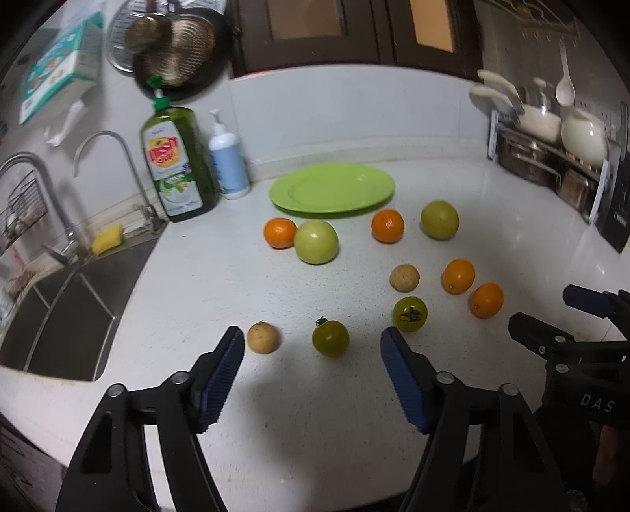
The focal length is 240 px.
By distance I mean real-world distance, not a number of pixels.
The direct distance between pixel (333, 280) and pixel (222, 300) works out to 0.121 m.
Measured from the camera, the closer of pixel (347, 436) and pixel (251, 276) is pixel (347, 436).
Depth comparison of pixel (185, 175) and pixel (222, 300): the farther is pixel (185, 175).
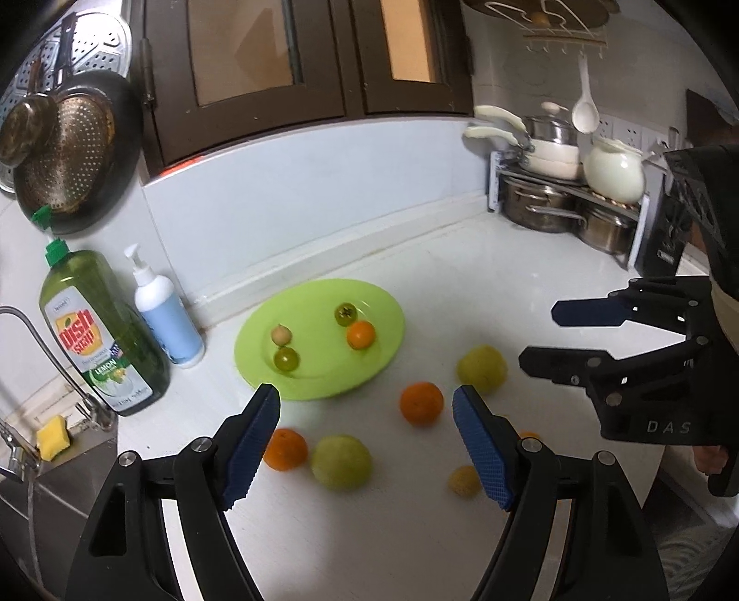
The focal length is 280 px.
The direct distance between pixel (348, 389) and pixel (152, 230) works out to 0.344 m.
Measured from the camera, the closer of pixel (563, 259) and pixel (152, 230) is pixel (152, 230).
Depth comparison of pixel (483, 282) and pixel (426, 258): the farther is pixel (426, 258).
